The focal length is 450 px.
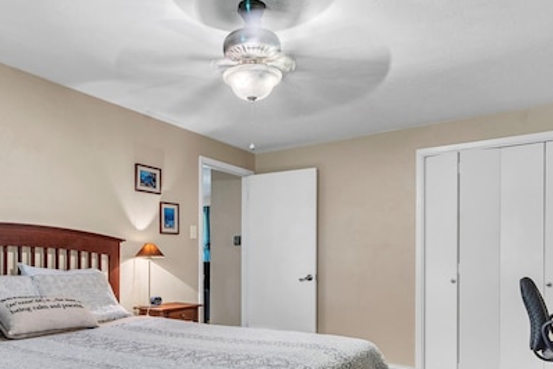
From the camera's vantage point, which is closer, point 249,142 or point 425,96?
point 425,96

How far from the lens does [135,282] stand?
371 cm

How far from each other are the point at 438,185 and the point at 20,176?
353 cm

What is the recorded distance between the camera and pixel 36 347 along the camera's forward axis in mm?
1955

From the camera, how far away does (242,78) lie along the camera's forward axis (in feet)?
7.85

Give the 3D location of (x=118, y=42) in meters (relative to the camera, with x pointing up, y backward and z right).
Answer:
(0.82, -2.64, -0.92)

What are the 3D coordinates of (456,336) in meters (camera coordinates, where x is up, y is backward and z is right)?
(-1.38, -4.12, 1.61)

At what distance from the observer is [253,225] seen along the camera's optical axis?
5293mm

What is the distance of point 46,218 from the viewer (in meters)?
3.07

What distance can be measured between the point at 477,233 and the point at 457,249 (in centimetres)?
21

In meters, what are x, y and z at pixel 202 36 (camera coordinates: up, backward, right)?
(0.82, -2.60, -0.42)

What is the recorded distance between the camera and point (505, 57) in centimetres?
302

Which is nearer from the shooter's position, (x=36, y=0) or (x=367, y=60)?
(x=36, y=0)

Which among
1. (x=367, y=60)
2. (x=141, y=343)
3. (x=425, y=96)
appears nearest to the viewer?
(x=141, y=343)

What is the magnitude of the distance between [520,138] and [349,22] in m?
2.31

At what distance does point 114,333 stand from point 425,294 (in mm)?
3028

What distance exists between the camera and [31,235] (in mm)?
2892

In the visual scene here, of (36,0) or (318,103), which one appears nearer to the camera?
(36,0)

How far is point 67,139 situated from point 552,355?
3679 millimetres

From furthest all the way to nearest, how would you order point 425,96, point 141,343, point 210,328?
point 425,96
point 210,328
point 141,343

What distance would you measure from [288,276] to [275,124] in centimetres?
172

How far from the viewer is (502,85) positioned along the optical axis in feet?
11.5

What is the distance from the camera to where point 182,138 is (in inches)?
173
